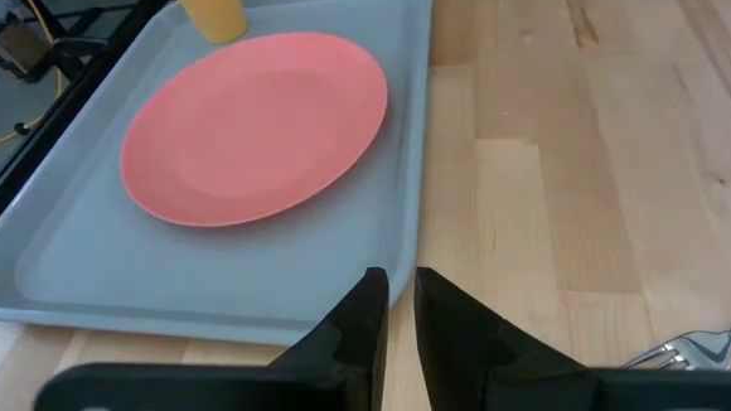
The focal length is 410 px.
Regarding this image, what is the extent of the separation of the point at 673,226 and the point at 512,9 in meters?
0.29

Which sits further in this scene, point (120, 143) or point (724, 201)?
point (120, 143)

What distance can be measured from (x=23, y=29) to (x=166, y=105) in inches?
117.62

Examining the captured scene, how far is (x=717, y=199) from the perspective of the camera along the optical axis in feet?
0.88

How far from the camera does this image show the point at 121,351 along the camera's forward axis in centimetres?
27.9

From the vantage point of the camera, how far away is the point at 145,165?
37.5cm

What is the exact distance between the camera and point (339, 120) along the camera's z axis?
0.37 m

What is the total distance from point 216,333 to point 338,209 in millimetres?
125

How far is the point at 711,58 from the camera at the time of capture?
1.139ft

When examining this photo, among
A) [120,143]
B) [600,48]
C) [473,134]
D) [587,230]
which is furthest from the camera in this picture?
[120,143]

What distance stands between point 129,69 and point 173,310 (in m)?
0.35

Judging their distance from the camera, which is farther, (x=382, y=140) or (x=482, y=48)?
(x=482, y=48)

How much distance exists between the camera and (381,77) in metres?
0.38

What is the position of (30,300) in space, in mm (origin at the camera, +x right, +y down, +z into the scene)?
(-267, 76, 317)

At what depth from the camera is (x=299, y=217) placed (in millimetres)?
321

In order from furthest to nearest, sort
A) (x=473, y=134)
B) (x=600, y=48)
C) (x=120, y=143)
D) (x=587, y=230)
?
(x=120, y=143) > (x=600, y=48) > (x=473, y=134) > (x=587, y=230)

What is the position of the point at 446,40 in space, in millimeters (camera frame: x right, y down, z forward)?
(84, -171, 430)

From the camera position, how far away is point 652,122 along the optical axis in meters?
0.32

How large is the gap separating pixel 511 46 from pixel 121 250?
1.324ft

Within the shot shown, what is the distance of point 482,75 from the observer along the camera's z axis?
387 millimetres

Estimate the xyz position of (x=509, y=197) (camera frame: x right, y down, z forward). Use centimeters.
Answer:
(10.5, -0.6, 29.9)

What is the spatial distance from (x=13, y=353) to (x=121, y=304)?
0.280 feet

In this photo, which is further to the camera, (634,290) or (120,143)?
(120,143)
